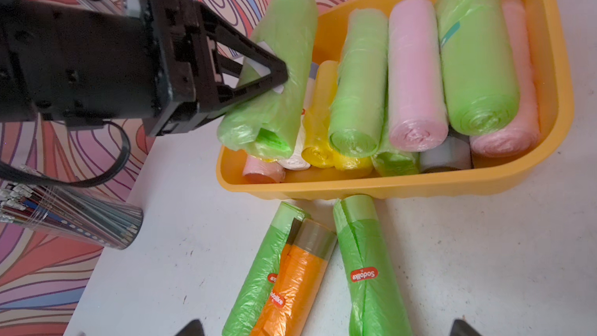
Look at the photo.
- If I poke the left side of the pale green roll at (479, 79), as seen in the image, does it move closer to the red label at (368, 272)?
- No.
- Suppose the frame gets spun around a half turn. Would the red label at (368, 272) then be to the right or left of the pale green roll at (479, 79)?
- Right.
